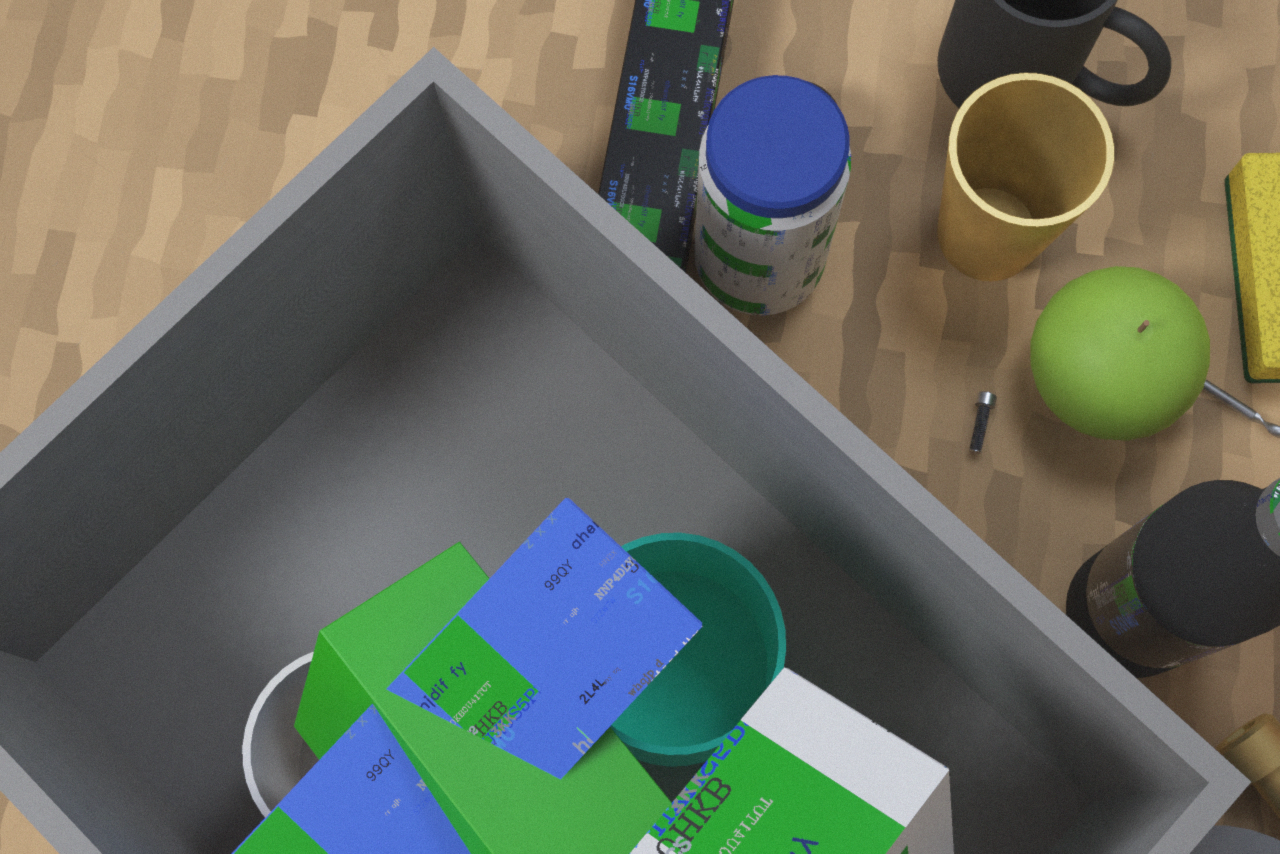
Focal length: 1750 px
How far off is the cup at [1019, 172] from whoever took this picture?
About 0.812 m from the camera.
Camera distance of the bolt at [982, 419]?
Around 0.802 m.
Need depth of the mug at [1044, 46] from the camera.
0.760 m from the camera.
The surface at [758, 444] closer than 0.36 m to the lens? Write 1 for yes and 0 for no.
0
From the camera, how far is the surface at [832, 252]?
About 0.830 m from the camera.
